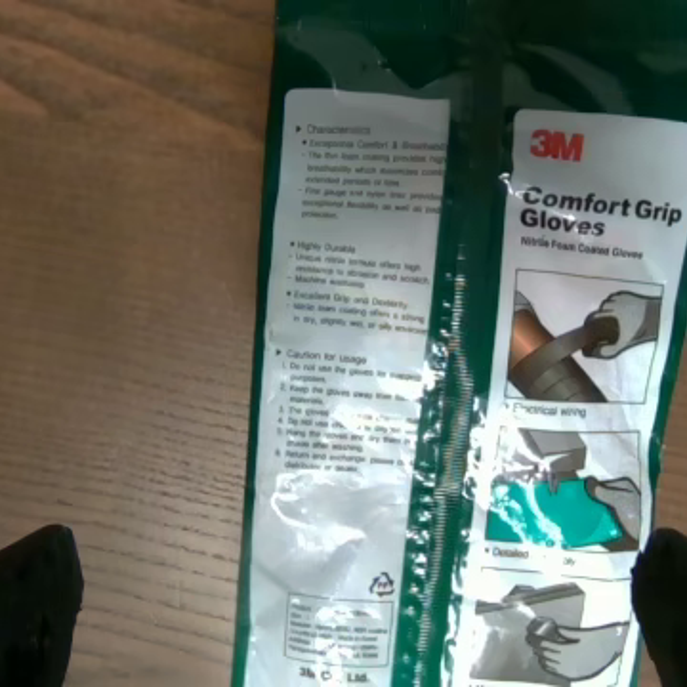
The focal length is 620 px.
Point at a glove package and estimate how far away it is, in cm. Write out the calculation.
Location: (497, 130)
Endpoints: (259, 329), (678, 354)
Apparent size = sqrt((678 - 259)**2 + (354 - 329)**2) = 420 px
True size ~ 13.3 cm
Distance = focal length * true size / apparent size = 620 * 13.3 / 420 = 19.6 cm
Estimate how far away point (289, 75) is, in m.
0.188
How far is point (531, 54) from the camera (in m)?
0.180
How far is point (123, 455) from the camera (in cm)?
20.8
